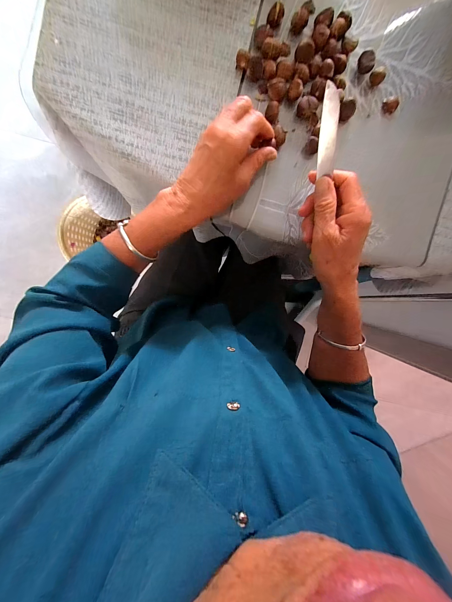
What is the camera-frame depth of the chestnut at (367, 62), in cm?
29.4
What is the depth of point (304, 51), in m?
0.276
